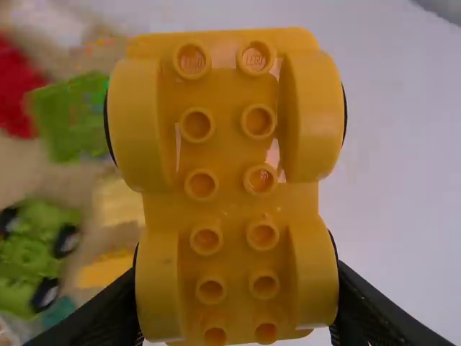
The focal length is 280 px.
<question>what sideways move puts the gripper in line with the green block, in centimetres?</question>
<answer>The arm's lateral step to align the jaws with the green block is 13.1 centimetres to the left.</answer>
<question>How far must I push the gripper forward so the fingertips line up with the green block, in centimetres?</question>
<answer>Projected onto the approach axis, the distance from the fingertips to the green block comes to 15.0 centimetres.</answer>
